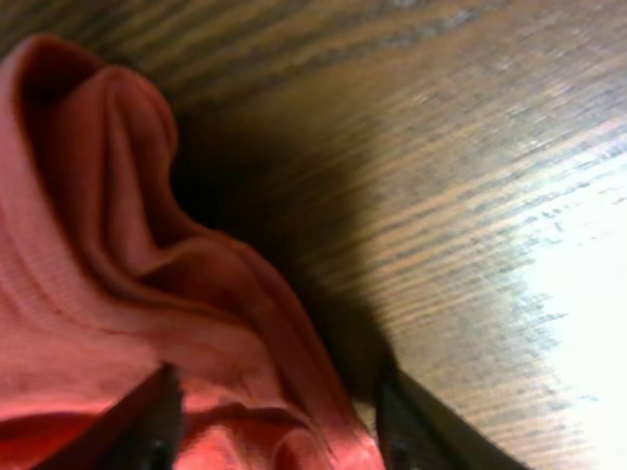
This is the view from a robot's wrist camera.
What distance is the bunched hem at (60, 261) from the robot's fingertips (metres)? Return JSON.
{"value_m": 0.055}
